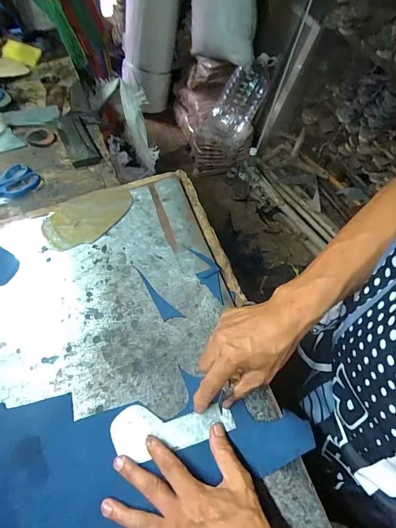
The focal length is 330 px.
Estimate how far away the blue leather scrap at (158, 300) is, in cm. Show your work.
Edges: (133, 266), (184, 317)
True size ≈ 10.0 cm
Size in pixels = √((184 − 133)² + (317 − 266)²) = 72 px
Depth = focal length × true size ÷ size in pixels = 330 × 10.0 ÷ 72 = 45.8 cm
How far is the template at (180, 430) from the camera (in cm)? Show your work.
Edges: (115, 451), (230, 410)
True size ≈ 13.8 cm
Size in pixels = √((230 − 115)² + (451 − 410)²) = 122 px
Depth = focal length × true size ÷ size in pixels = 330 × 13.8 ÷ 122 = 37.3 cm
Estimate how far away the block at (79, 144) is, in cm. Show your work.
Edges: (65, 114), (90, 166)
True size ≈ 11.4 cm
Size in pixels = √((90 − 65)² + (166 − 114)²) = 58 px
Depth = focal length × true size ÷ size in pixels = 330 × 11.4 ÷ 58 = 64.9 cm
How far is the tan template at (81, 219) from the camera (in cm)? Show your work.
Edges: (42, 234), (132, 202)
True size ≈ 15.1 cm
Size in pixels = √((132 − 42)² + (234 − 202)²) = 96 px
Depth = focal length × true size ÷ size in pixels = 330 × 15.1 ÷ 96 = 51.9 cm
